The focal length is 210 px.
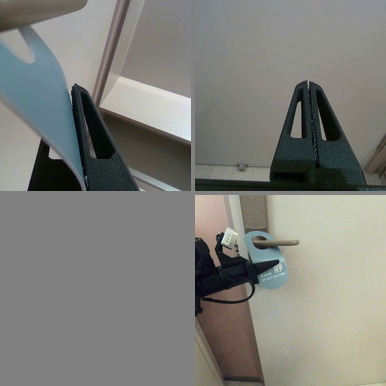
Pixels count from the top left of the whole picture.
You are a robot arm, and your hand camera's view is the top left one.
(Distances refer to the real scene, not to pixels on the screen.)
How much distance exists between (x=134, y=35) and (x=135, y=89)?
12.34 inches

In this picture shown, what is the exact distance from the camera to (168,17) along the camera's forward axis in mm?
1240

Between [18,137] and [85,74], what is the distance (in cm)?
44.1

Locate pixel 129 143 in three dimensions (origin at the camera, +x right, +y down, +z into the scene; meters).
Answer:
(0.205, 0.300, 1.405)

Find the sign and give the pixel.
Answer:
(24,90)

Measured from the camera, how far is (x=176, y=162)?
1.372m

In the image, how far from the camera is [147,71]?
1.395m

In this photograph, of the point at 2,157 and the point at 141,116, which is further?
the point at 141,116

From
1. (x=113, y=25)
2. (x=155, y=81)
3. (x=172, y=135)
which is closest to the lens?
(x=113, y=25)

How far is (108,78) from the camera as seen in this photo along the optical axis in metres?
1.077

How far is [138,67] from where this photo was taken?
1.399 m

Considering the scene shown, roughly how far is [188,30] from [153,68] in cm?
26.3

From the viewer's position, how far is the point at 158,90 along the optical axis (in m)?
1.421

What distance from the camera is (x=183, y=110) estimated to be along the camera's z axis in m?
1.314

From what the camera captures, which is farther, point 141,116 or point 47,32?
point 141,116

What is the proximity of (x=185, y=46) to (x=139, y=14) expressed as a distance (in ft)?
1.001

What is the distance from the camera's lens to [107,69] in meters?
1.011

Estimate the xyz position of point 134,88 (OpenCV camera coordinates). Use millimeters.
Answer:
(225, -39, 1371)
